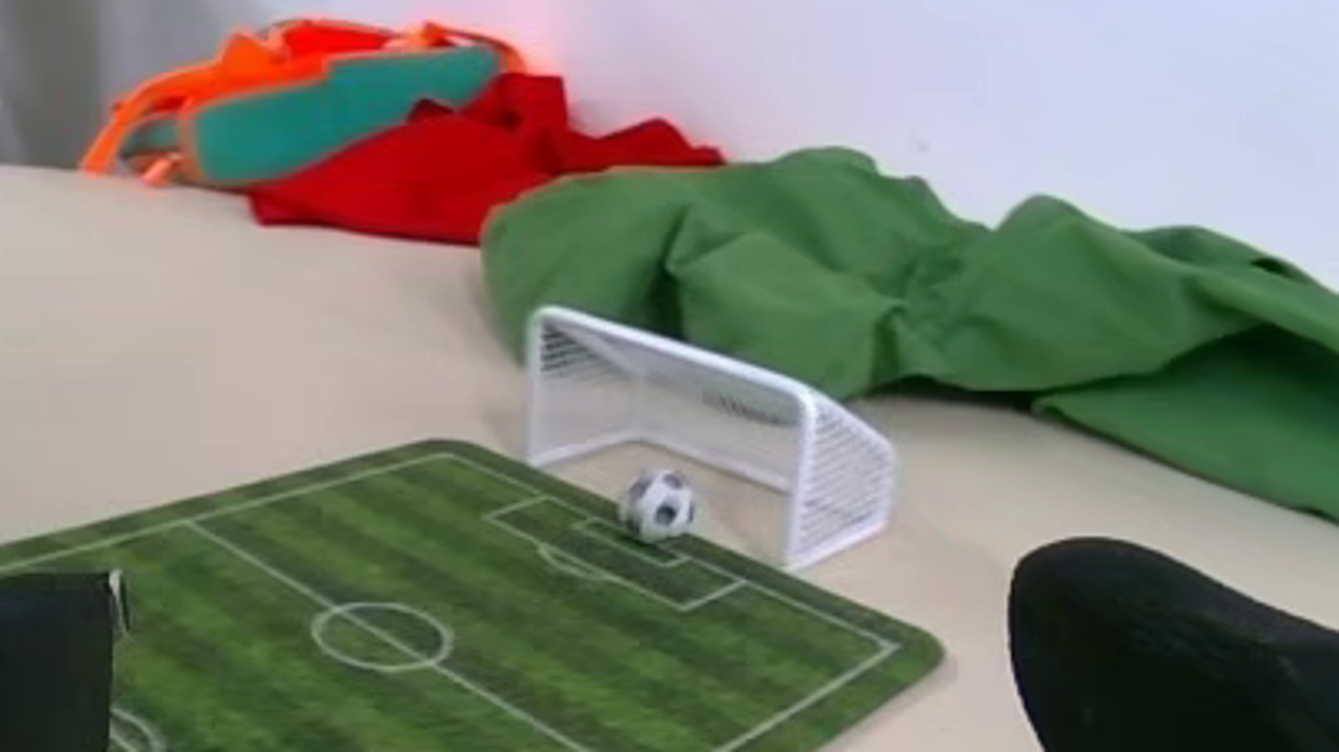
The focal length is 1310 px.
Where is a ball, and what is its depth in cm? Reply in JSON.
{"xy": [661, 508], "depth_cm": 40.4}
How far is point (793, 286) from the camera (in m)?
0.571
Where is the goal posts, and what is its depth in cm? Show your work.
Position in the image: (707, 419)
Edge pixels: (529, 365), (887, 514)
Apparent size = √((887 − 529)² + (514 − 365)²) = 388 px
Real size ≈ 12.5 cm
Depth = focal length × real size ÷ apparent size = 1310 × 12.5 ÷ 388 = 42.2 cm
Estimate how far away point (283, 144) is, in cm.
88.5
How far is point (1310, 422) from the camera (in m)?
0.510
